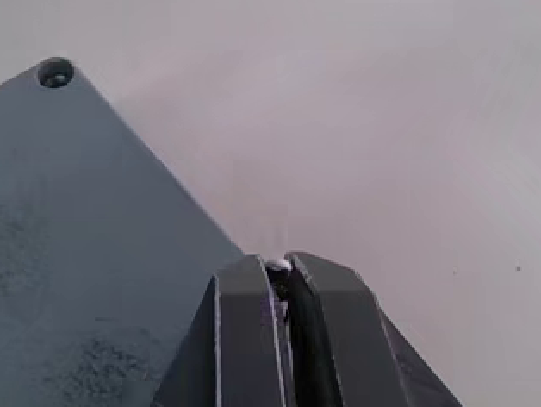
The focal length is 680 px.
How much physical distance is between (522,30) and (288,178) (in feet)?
0.318

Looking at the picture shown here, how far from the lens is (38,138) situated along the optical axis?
127mm

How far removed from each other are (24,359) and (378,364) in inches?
2.40

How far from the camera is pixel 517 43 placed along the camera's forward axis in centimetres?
21.8

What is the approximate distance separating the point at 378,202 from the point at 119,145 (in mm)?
81

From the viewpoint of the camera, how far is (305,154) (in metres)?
0.191

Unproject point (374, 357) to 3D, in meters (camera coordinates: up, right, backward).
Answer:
(-0.016, 0.011, -0.069)

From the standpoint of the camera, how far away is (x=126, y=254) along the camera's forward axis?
0.374ft

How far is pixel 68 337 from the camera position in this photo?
0.105 meters

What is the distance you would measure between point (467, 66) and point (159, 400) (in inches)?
6.74

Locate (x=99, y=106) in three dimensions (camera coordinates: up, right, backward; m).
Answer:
(0.019, -0.033, -0.131)

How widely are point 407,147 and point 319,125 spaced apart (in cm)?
2.6

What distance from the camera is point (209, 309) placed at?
0.278 ft

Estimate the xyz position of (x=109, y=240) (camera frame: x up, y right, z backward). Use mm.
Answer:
(-6, -28, -115)

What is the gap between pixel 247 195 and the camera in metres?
0.183

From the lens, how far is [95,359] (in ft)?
0.339

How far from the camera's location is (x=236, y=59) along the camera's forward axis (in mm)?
210
